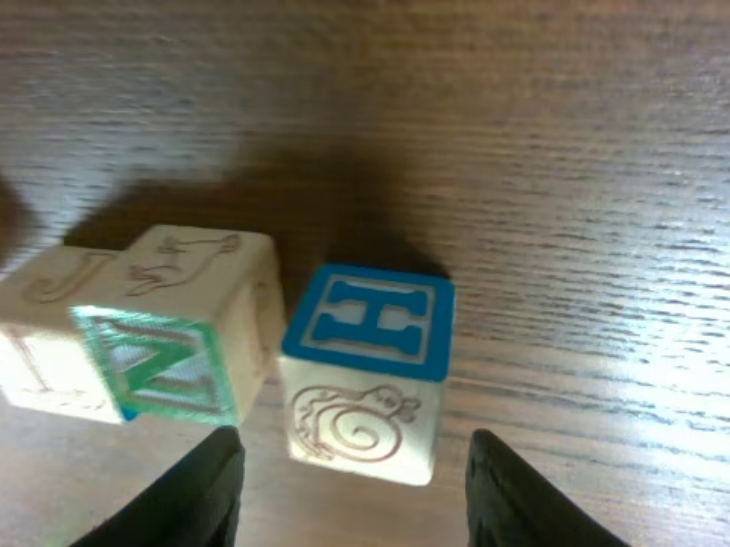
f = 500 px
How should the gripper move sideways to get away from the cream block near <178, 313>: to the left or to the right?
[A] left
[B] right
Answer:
[B]
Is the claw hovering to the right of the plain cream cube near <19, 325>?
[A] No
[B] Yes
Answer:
[B]
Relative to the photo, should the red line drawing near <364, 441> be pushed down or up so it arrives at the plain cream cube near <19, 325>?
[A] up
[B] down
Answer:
[A]
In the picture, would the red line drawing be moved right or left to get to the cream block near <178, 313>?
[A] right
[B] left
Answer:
[B]
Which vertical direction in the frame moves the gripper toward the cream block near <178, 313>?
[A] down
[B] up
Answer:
[B]
